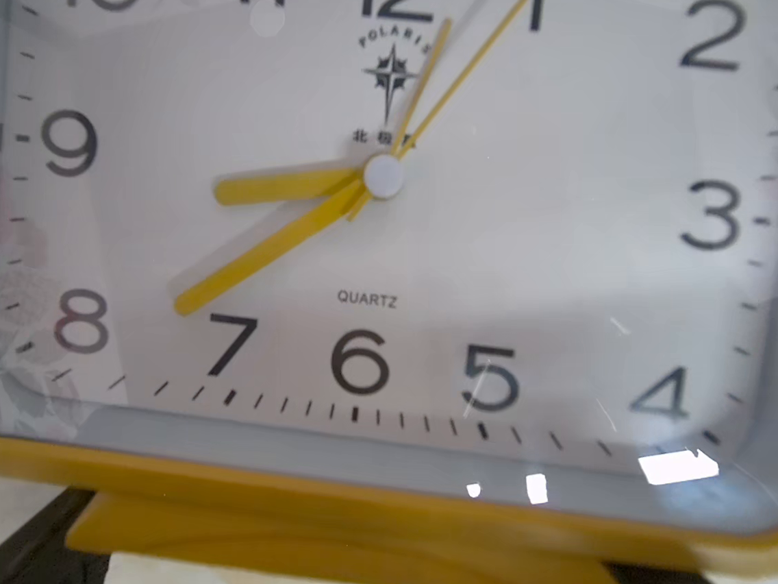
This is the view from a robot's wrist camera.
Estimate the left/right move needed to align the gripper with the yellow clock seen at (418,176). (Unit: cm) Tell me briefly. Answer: Best guess: 1.6 centimeters to the right.
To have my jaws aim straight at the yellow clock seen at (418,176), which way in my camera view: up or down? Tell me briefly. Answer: Direction: up.
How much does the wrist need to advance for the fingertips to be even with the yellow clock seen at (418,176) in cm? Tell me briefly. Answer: 1.4 centimeters from the fingertips.
